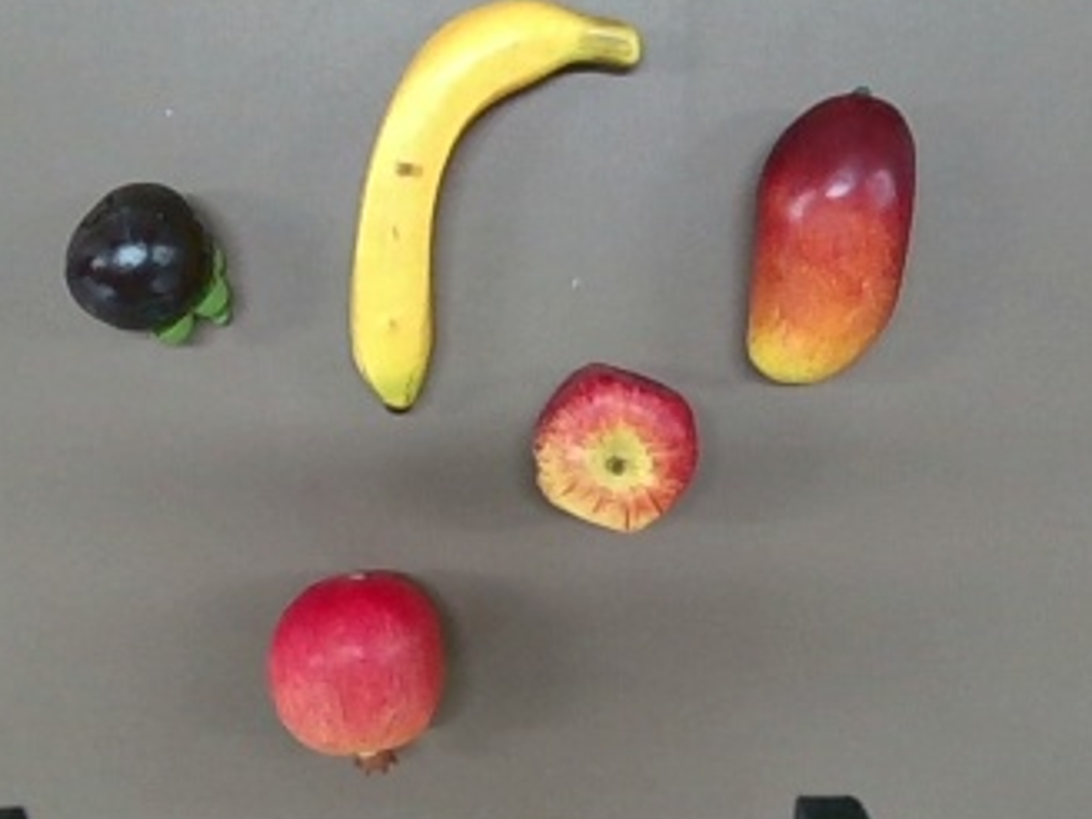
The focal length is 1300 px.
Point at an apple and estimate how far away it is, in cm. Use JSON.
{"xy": [614, 444], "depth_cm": 52.0}
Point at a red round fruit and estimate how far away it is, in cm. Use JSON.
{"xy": [354, 644], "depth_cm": 53.9}
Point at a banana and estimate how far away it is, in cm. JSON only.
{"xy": [497, 48], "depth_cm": 52.5}
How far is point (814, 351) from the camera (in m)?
0.526
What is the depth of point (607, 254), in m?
0.570
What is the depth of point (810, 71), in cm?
55.5
